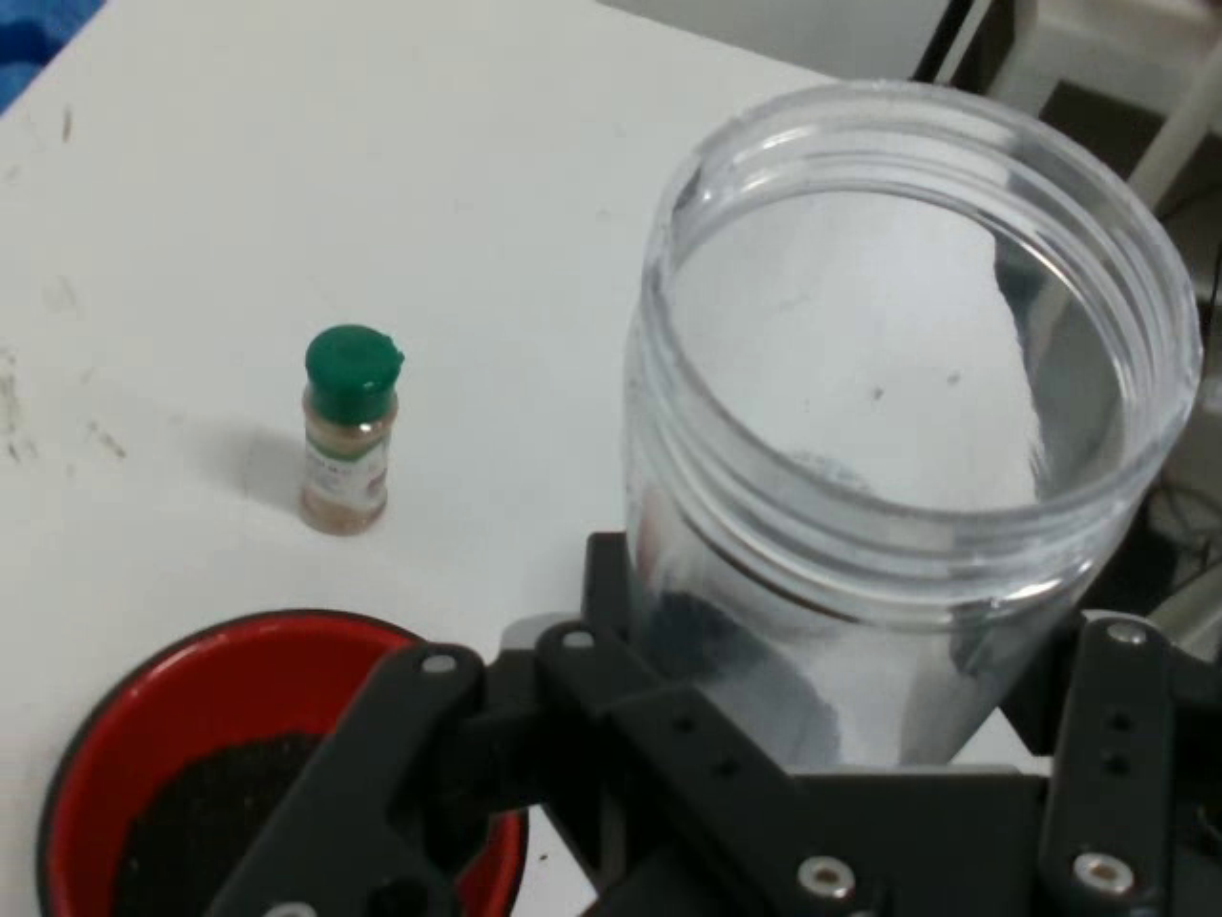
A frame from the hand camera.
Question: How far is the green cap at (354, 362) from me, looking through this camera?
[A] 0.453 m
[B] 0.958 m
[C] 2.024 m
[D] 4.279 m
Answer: A

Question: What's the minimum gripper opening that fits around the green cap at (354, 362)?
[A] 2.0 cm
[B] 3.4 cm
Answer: B

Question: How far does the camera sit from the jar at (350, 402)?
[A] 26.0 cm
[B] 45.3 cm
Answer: B

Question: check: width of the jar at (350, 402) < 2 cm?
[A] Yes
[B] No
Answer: B

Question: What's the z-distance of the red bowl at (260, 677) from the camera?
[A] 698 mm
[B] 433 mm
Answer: B

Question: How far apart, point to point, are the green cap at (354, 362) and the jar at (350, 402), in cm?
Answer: 1.6 cm

